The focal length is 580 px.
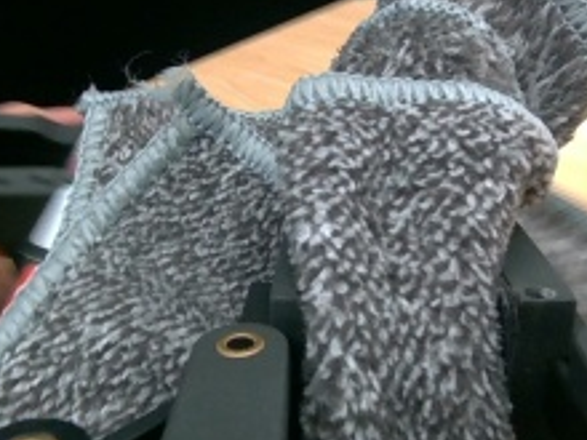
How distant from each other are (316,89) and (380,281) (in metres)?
0.033

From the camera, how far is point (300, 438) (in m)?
0.071

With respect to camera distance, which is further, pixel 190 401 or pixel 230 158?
pixel 230 158

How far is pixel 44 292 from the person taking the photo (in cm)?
9.9

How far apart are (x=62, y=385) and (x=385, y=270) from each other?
0.052 m

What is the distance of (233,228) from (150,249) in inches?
0.64

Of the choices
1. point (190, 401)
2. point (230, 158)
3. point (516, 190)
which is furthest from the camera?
point (230, 158)

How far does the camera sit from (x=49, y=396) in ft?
0.294

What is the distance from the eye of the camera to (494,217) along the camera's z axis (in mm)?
79

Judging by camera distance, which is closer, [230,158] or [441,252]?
[441,252]

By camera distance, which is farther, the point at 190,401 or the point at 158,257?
the point at 158,257

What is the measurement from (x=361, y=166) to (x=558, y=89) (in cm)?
5.0

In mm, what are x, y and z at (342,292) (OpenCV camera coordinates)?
(7, 9, 75)

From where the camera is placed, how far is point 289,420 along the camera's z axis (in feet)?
0.214

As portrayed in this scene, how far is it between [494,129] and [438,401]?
0.132 ft

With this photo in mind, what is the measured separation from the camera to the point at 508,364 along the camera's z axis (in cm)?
7.4

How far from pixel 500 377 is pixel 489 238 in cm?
1.9

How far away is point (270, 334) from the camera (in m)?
0.073

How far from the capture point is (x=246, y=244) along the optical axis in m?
0.114

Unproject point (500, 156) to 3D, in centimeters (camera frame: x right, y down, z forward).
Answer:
(3.0, -0.9, 8.2)

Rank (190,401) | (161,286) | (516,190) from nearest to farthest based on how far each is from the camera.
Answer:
(190,401), (516,190), (161,286)

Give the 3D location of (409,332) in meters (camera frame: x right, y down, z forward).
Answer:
(0.015, 0.014, 0.074)

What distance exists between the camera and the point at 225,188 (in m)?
0.126
